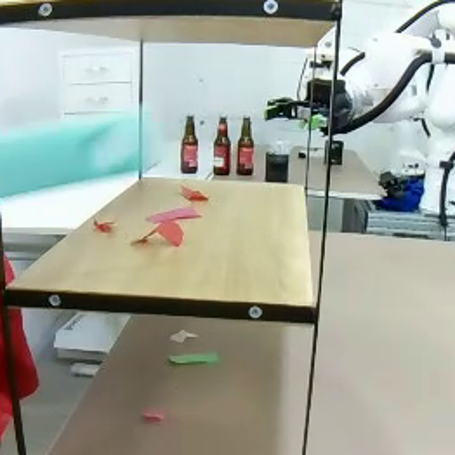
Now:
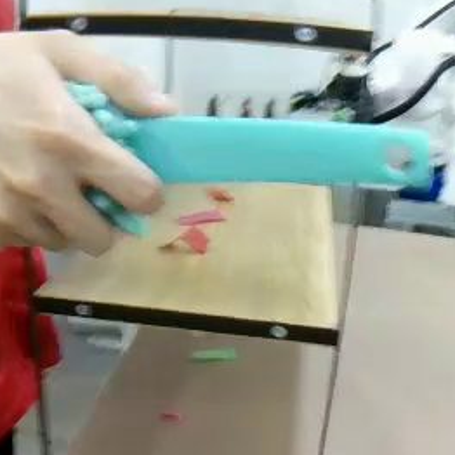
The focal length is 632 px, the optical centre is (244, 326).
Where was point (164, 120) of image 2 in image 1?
moved
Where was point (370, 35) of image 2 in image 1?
[337, 7]
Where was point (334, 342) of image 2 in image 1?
[311, 321]
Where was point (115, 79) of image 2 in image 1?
moved
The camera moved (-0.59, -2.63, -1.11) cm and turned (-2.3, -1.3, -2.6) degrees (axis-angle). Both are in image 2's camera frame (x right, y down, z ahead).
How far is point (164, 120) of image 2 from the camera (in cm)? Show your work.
In image 1: it moved, so can't triangulate
Depth by eye ≈ 26.6 cm
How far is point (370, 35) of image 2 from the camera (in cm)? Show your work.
In image 1: (337, 7)
Lens distortion: too large to triangulate
Depth by eye ≈ 31.2 cm
